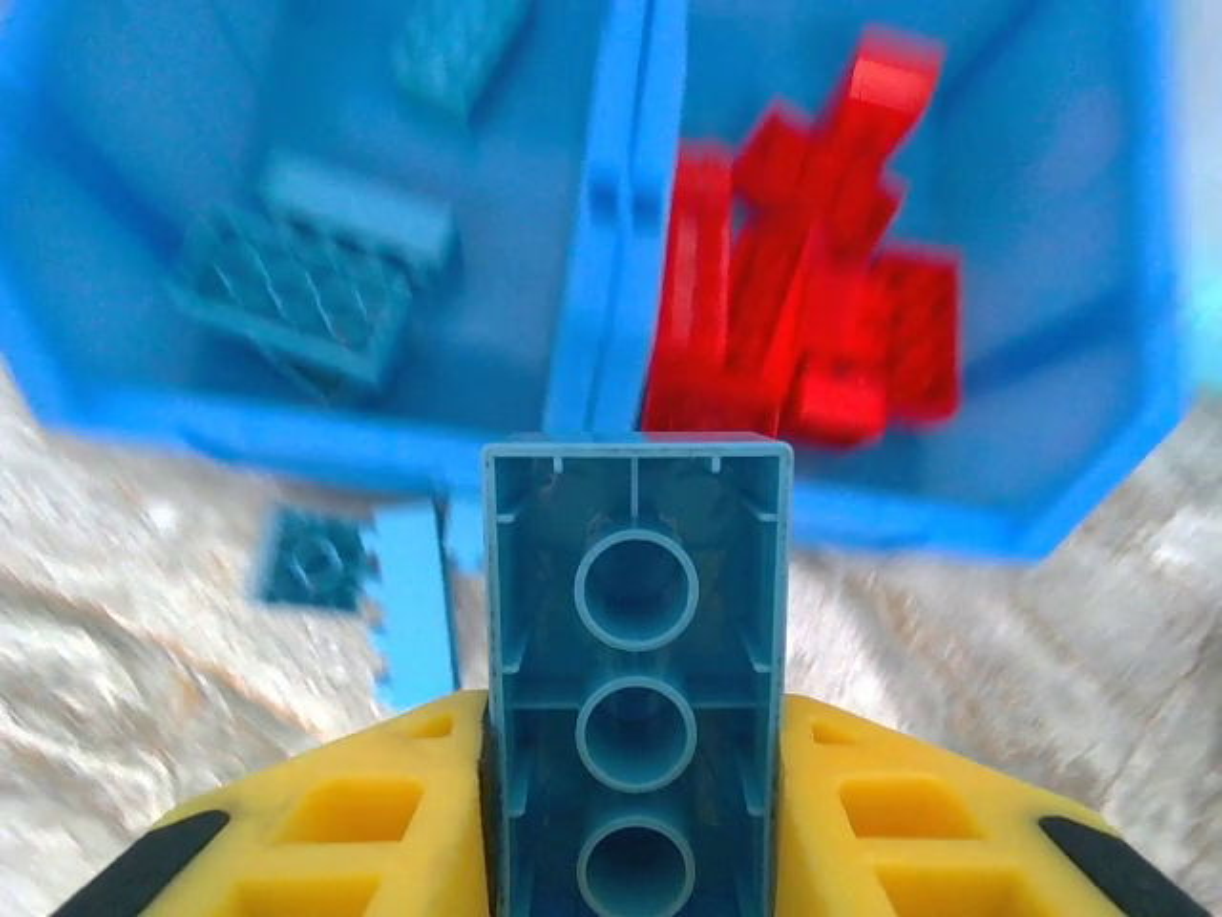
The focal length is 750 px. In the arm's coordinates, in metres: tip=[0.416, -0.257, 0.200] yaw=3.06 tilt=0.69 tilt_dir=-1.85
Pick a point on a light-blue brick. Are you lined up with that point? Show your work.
Light-blue brick: at (634, 633)
Going straight down, the gripper lands at: (630, 741)
Error right in the picture ~ -0.003 m
Error up in the picture ~ 0.013 m
Picture right, in the arm's axes = (cos(yaw), sin(yaw)) = (cos(3.06), sin(3.06)) = (-0.997, 0.082)
Picture up, in the arm's axes = (-sin(yaw), cos(yaw)) = (-0.082, -0.997)
Move = error right * picture right + error up * picture up = -0.003 * (-0.997, 0.082) + 0.013 * (-0.082, -0.997) = (0.002, -0.013) m
Goal = tip + move = (0.416, -0.257) + (0.002, -0.013) = (0.418, -0.270) m
Length of the move = sqrt(0.002**2 + (-0.013)**2) = 0.013 m
Lined up (within 0.02 m)? 0.013 < 0.02, so yes
